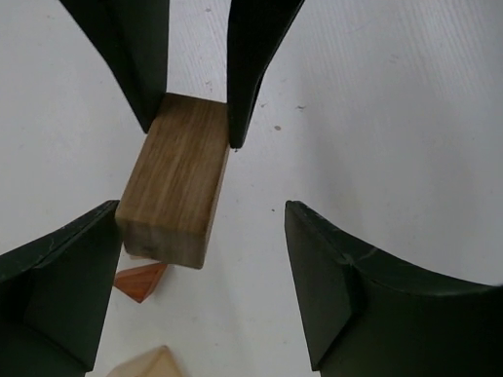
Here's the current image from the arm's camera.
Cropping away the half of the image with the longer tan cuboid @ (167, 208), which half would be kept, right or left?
Right.
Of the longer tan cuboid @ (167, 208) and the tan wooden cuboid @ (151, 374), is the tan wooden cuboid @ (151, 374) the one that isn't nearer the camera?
Yes.
